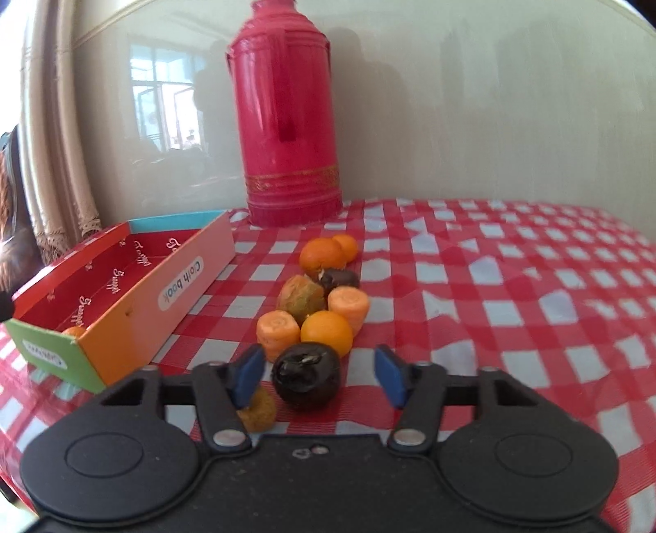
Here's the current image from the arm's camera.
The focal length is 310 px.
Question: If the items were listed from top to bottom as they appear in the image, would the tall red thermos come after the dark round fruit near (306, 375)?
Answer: no

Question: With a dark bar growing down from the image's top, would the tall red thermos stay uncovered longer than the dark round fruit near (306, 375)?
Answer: no

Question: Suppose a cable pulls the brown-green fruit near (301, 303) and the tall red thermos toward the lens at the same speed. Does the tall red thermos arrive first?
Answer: no

